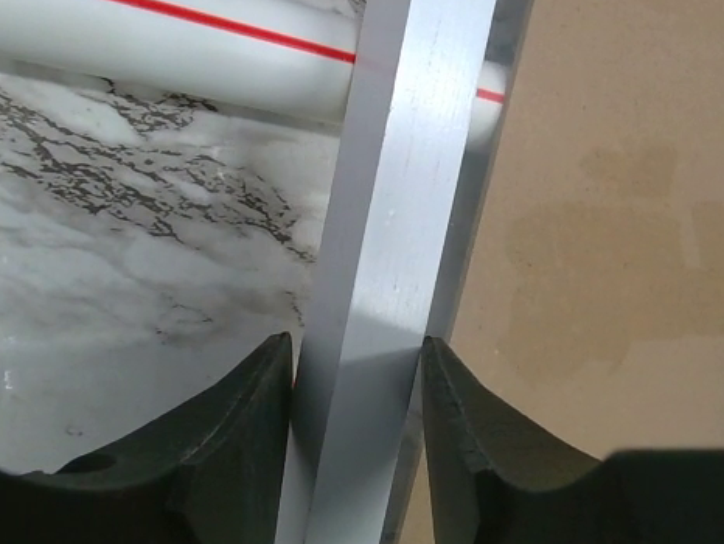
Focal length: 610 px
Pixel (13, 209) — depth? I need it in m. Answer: 0.132
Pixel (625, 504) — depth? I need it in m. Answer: 0.033
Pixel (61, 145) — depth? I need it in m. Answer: 0.135
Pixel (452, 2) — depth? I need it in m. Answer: 0.122
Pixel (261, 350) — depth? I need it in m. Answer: 0.133
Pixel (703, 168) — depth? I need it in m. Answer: 0.201
